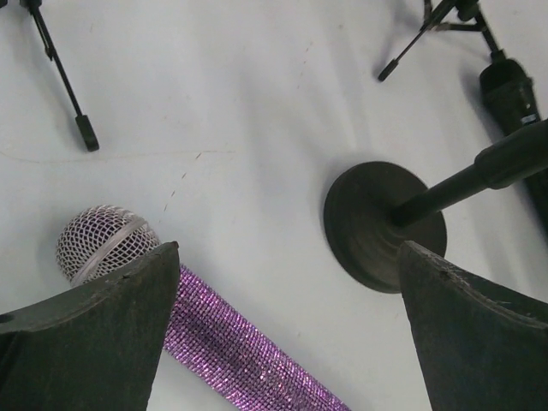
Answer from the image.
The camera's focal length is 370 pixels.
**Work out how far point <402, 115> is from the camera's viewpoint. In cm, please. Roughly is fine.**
36 cm

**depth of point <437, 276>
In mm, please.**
107 mm

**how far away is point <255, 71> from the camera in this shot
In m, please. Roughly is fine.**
0.32 m

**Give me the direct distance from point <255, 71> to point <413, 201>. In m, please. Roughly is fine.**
0.17 m

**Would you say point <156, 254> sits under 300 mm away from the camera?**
Yes

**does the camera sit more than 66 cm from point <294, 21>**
No

